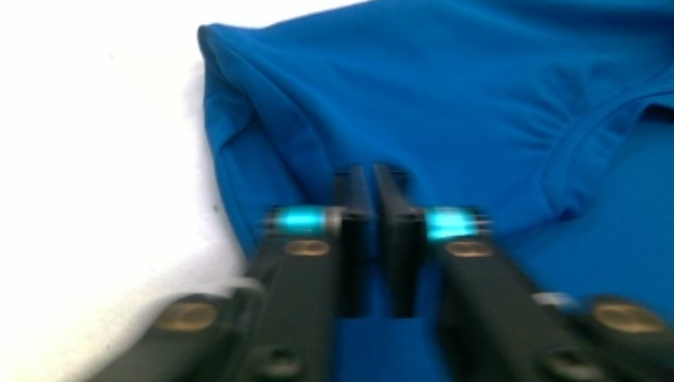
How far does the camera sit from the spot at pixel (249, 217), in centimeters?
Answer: Depth: 10.2 cm.
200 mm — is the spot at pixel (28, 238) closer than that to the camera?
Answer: Yes.
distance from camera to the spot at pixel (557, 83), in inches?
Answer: It's about 7.3 in away.
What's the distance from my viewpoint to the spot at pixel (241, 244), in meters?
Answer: I'd estimate 0.105 m.
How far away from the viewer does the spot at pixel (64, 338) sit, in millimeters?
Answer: It's about 92 mm away.
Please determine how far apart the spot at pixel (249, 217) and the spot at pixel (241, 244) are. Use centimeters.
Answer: ~1.0 cm
